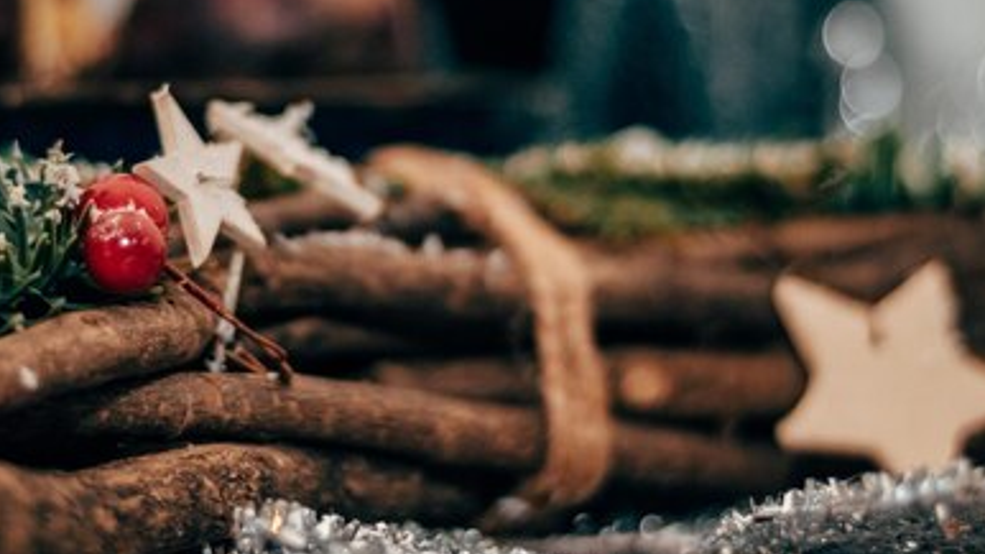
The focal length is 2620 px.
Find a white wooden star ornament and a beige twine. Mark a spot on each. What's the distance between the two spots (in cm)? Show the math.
White wooden star ornament: pixel (889, 374), depth: about 43.1 cm
Beige twine: pixel (549, 325), depth: about 41.0 cm
Difference across the image: about 5.8 cm
Depth difference = 43.1 - 41.0 = 2.1 cm
Total distance = sqrt(difference across the image^2 + depth difference^2) = sqrt(5.8^2 + 2.1^2) = 6.2 cm
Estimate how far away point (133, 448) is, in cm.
35.6
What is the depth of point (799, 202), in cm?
46.9
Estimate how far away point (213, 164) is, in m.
0.37
